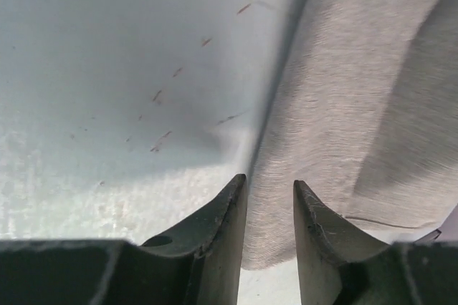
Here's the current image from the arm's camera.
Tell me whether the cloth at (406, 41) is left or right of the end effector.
right

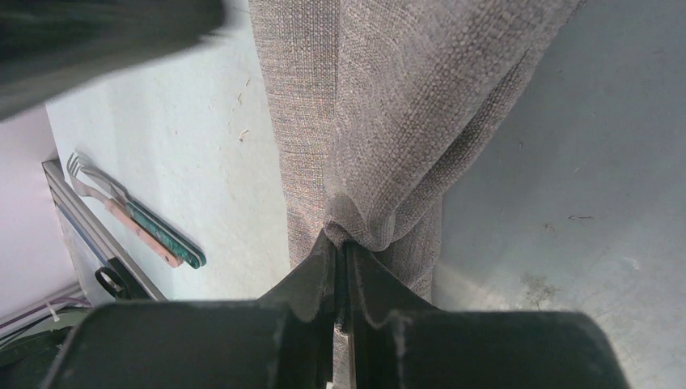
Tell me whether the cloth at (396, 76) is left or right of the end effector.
right

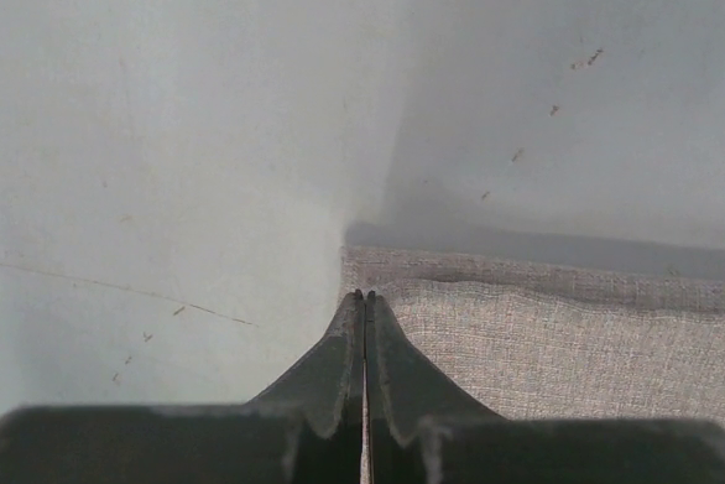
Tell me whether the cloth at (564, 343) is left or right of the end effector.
right

